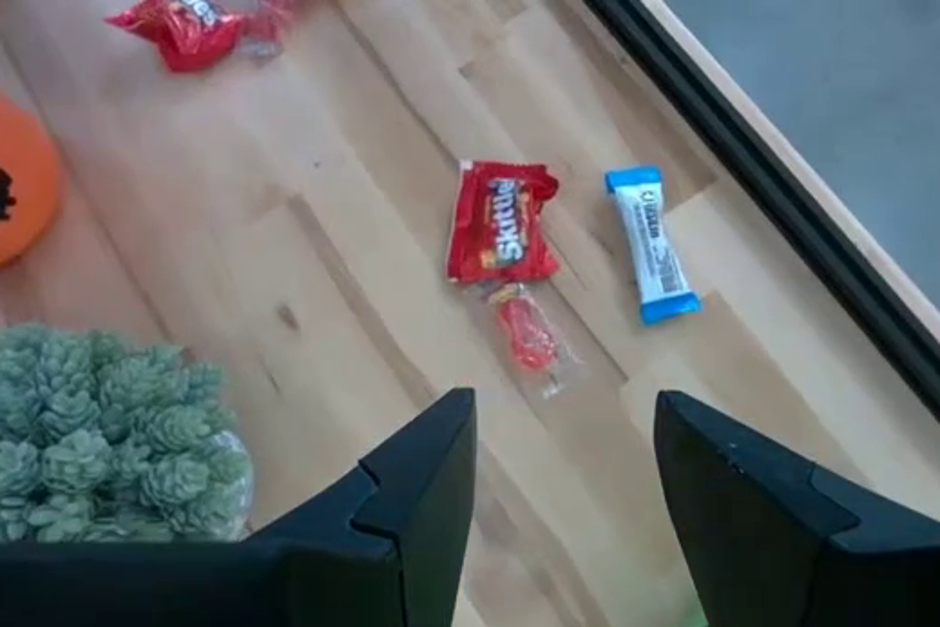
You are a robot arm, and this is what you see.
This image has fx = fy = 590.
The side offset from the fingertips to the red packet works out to 2.7 cm to the left.
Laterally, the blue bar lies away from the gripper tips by 6.0 cm to the right.
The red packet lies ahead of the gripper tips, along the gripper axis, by 25.1 cm.
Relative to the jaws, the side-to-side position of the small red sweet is 0.9 cm to the left.
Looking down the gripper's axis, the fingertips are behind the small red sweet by 22.8 cm.
